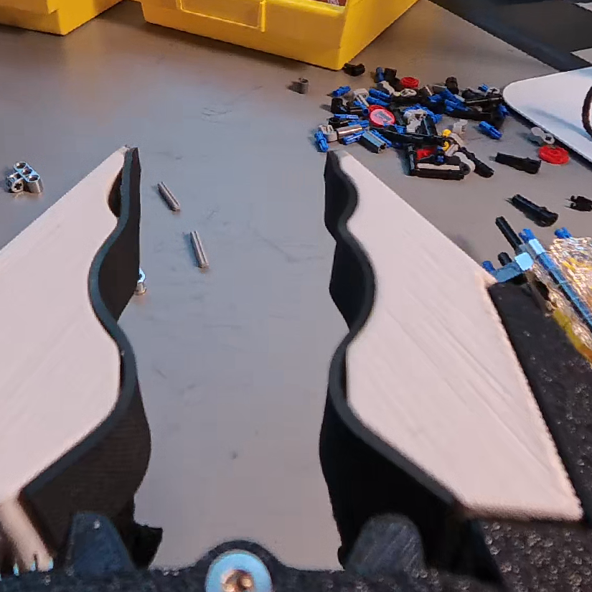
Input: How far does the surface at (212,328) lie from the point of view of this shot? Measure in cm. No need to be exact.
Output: The depth is 25 cm.
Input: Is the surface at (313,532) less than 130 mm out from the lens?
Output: No.
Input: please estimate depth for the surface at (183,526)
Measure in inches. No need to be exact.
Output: It's roughly 8 in from the lens.
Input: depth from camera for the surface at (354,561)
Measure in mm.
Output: Close to 62 mm.
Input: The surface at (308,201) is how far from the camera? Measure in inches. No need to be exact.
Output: The camera is 12 in from the surface at (308,201).
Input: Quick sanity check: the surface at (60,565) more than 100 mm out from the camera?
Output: No.
